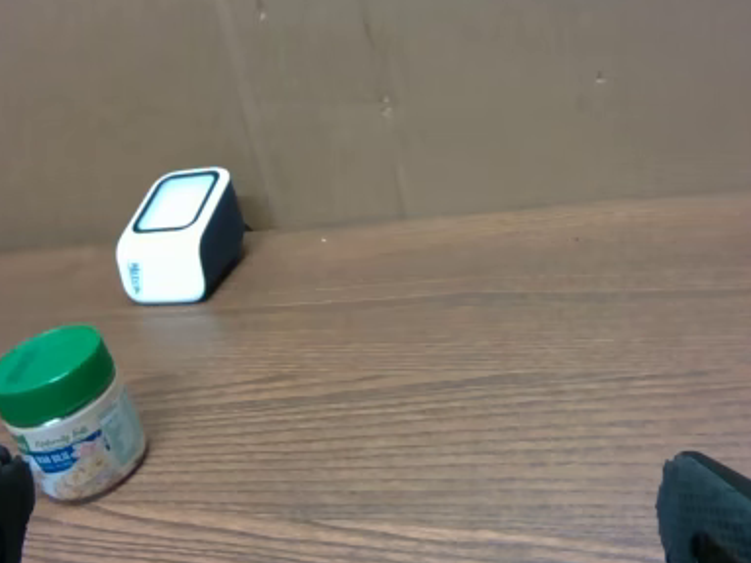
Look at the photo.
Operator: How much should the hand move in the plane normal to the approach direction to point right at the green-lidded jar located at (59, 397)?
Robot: Left: 16.3 centimetres / down: 14.6 centimetres.
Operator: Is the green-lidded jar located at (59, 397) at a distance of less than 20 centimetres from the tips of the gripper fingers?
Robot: No.
